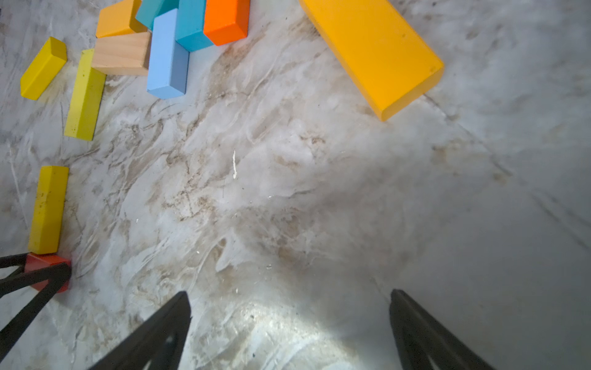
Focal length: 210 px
- How far should you strafe to line up with the red block at (46, 262)?
- 0.246 m to the left.
- The yellow block at (48, 208) — how far ahead of the fingertips along the approach axis?
- 0.124 m.
- Which direction and how far sideways to align the fingertips with the yellow block at (48, 208)?
- 0.264 m to the left.
- What is the distance that the fingertips are from the amber block at (374, 54)?
- 0.115 m.
- how far in front of the tool tip is the red block at (46, 262), along the approach
- 0.088 m.
